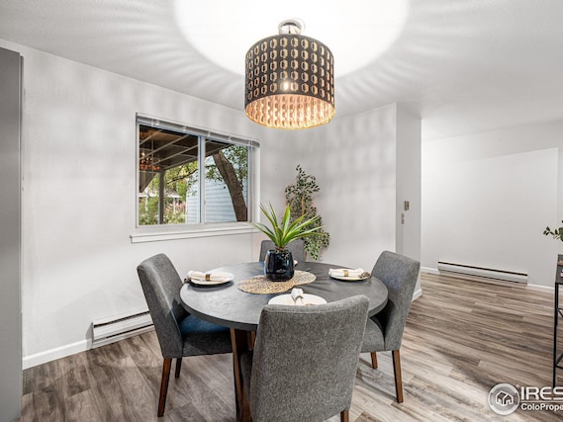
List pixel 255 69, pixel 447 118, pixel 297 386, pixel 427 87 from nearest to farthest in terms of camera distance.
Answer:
1. pixel 297 386
2. pixel 255 69
3. pixel 427 87
4. pixel 447 118

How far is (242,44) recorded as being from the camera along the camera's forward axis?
210cm

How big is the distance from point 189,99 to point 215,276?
2169 millimetres

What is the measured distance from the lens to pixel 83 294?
2.50 m

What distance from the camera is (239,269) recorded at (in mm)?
2223

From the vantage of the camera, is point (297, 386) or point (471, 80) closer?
point (297, 386)

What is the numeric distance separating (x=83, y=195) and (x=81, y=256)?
53cm

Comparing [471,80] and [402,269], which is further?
[471,80]

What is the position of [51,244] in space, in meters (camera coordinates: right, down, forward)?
(-1.84, 0.27, 2.34)

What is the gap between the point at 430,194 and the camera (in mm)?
5101

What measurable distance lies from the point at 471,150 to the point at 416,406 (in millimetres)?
4357

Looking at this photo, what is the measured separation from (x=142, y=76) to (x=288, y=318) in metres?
2.73

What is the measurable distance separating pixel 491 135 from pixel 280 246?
446 cm

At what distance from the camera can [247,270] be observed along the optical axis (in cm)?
219

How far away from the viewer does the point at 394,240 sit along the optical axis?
3.28 m

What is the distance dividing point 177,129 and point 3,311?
208cm

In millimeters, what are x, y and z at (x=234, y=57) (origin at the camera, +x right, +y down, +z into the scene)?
(-381, -1247, 2302)

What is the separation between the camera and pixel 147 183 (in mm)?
2978

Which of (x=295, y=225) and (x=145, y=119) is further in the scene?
(x=145, y=119)

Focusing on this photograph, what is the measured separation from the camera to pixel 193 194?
3.30 metres

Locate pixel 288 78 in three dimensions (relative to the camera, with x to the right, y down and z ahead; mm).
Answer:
(40, -703, 1490)

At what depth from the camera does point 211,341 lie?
1648 millimetres

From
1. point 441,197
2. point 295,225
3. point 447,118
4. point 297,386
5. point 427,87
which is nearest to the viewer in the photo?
point 297,386
